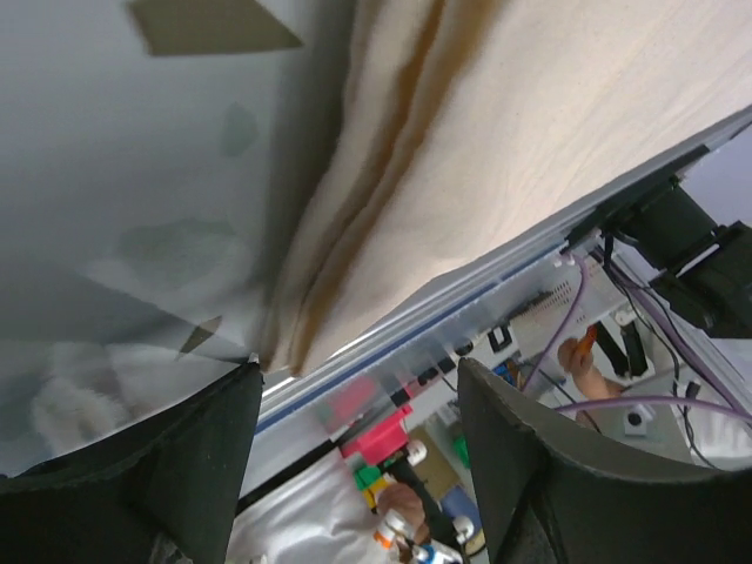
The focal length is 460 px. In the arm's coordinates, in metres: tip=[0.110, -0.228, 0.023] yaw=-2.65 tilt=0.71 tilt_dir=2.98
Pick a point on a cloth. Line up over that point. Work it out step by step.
Cloth: at (512, 76)
Spot straight below the gripper: (329, 318)
Error right in the image ≈ 0.046 m
Error up in the image ≈ 0.083 m
Image right, in the arm's axes = (cos(yaw), sin(yaw)) = (cos(-2.65), sin(-2.65)) = (-0.882, -0.472)
Image up, in the arm's axes = (-sin(yaw), cos(yaw)) = (0.472, -0.882)
Move = error right · image right + error up · image up = 0.046 · (-0.882, -0.472) + 0.083 · (0.472, -0.882) = (-0.001, -0.095) m
Goal = tip + move = (0.110, -0.228) + (-0.001, -0.095) = (0.109, -0.323) m
Distance to move = √((-0.001)² + (-0.095)²) = 0.095 m
Lined up already (within 0.02 m)? 0.095 ≥ 0.02, so no
